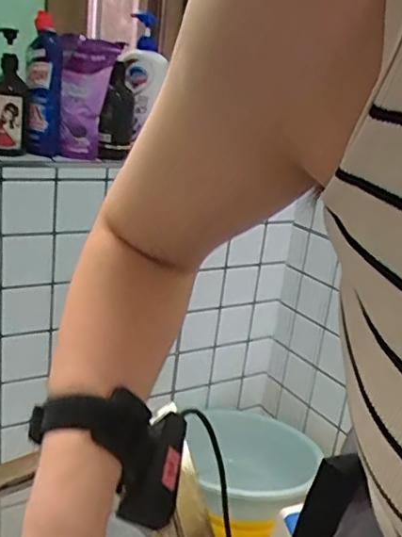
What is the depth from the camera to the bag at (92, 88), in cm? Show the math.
Opposite edges: (93, 38), (66, 157)
True size parallel to the image plane: about 22.9 cm
Size in pixels = sqrt((93 - 66)^2 + (157 - 38)^2) = 122 px
Focal length: about 580 px
Distance from the camera = focal length * true size / size in pixels = 580 * 22.9 / 122 = 108.9 cm
